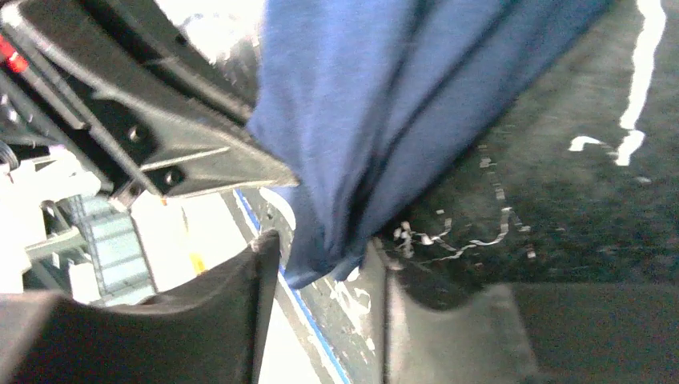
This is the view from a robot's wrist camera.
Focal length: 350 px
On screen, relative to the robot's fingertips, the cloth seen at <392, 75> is higher.
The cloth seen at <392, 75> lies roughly 7.8 cm from the fingertips.
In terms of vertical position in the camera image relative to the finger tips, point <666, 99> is further up.
